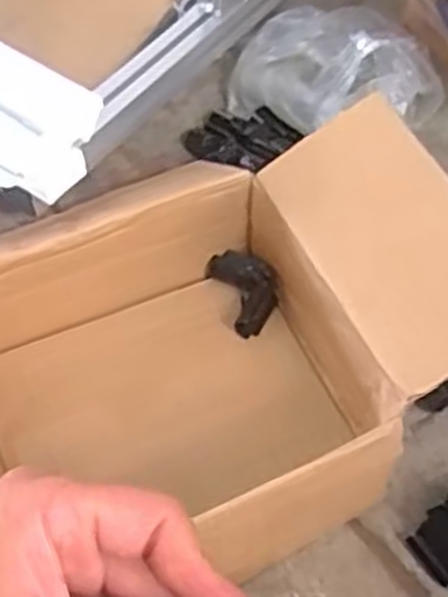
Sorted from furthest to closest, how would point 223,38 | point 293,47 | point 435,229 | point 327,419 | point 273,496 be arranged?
point 293,47
point 223,38
point 327,419
point 435,229
point 273,496

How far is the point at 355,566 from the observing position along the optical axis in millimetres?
736

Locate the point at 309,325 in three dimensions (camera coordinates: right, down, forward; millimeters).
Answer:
(79, 26, 812)

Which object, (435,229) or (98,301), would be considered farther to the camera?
(98,301)

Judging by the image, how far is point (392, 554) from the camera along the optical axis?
736 mm

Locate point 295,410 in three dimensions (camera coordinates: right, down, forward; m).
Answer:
(0.068, 0.107, 0.823)

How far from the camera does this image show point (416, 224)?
72.2cm

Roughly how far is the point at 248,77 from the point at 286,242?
0.300m

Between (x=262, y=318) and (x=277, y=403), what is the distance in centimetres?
8.5

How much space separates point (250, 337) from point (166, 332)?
0.269 ft

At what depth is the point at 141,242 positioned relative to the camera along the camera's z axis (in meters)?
0.814

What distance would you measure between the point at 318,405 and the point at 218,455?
0.107 meters

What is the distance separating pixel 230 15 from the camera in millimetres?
925

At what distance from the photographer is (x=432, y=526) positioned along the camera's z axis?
29.00 inches

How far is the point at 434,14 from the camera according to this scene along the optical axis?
1.098 meters

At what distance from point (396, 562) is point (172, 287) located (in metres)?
0.343

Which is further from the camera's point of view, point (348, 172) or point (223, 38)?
point (223, 38)

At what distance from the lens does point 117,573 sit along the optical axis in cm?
29.5

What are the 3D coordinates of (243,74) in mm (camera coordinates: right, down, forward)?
(22, -259, 1022)

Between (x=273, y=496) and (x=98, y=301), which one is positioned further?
(x=98, y=301)

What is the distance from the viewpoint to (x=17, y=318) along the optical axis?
2.690 ft

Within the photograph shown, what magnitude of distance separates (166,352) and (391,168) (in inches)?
10.72

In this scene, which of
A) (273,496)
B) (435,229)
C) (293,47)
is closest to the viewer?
(273,496)
